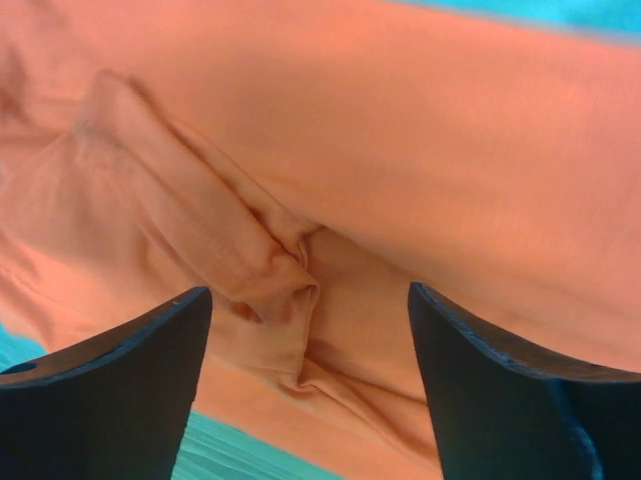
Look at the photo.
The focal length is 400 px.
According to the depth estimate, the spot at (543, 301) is 6.5 in from the camera.
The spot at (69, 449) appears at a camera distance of 2.7 in.
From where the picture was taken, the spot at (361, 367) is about 7.7 in away.
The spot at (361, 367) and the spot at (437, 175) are 3.9 in apart.
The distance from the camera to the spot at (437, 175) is 6.6 in.
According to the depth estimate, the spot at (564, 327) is 6.5 in from the camera.
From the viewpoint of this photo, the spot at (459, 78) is 6.2 in away.
